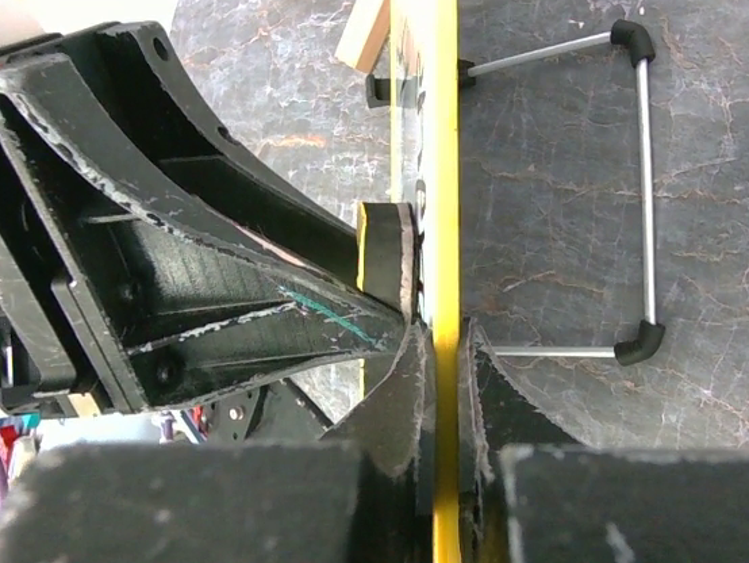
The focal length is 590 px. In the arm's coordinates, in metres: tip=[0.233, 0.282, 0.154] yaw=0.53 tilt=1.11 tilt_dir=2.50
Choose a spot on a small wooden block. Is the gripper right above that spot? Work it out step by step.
Small wooden block: pixel (365, 31)
Where the gripper would land: (652, 328)
Offset right in the image ≈ -0.174 m
Offset up in the image ≈ 0.186 m
Image right, in the arm's axes = (cos(yaw), sin(yaw)) = (cos(0.53), sin(0.53)) = (0.863, 0.506)
Image up, in the arm's axes = (-sin(yaw), cos(yaw)) = (-0.506, 0.863)
Move = offset right × image right + offset up × image up = -0.174 × (0.863, 0.506) + 0.186 × (-0.506, 0.863) = (-0.244, 0.072) m
Goal = tip + move = (0.233, 0.282) + (-0.244, 0.072) = (-0.011, 0.354) m
Length of the move = √((-0.244)² + 0.072²) = 0.254 m
Lined up (within 0.02 m)? 0.254 ≥ 0.02, so no
